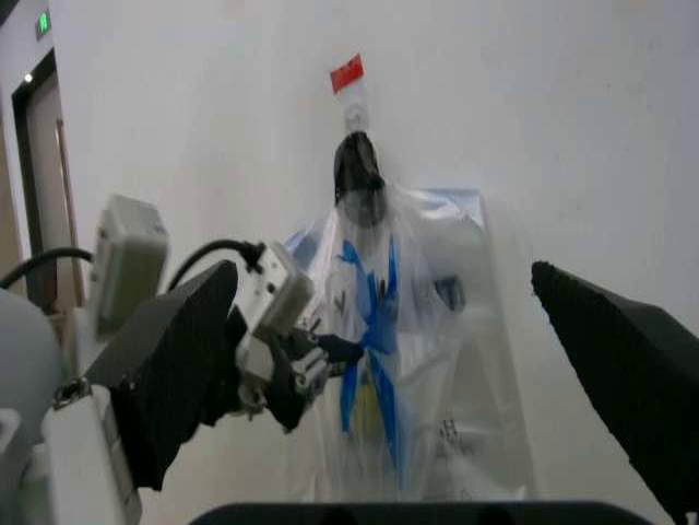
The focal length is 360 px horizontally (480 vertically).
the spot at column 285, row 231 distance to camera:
22in
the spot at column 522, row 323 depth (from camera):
16in
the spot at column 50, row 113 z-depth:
127in
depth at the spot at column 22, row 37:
131in
